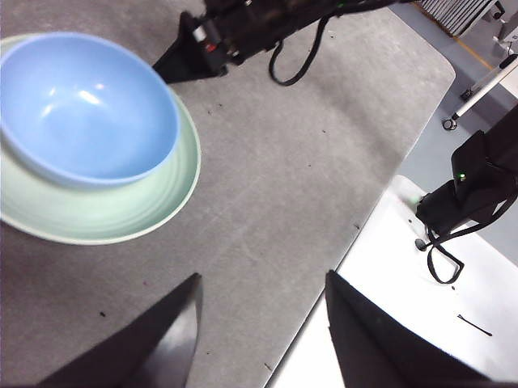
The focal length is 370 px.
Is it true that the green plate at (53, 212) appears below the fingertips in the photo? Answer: No.
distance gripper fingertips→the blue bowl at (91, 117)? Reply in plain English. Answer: From the fingertips, the distance to the blue bowl at (91, 117) comes to 30.1 centimetres.
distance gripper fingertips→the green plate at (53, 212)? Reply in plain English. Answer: From the fingertips, the distance to the green plate at (53, 212) comes to 26.6 centimetres.
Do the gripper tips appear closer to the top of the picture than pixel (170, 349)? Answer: Yes.
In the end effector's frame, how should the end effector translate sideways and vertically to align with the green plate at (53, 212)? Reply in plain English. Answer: To line the gripper up with the green plate at (53, 212) in its own frame, it should move 18.2 centimetres left and 5.4 centimetres down.
